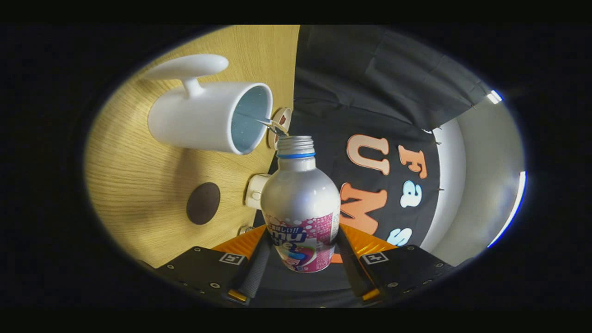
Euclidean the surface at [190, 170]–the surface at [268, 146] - 39.6 cm
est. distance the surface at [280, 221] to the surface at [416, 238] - 110.9 cm
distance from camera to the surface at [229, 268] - 6.0 cm
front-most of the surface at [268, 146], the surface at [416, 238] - The surface at [268, 146]
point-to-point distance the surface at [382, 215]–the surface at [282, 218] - 83.7 cm
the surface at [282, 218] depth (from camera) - 10.3 cm
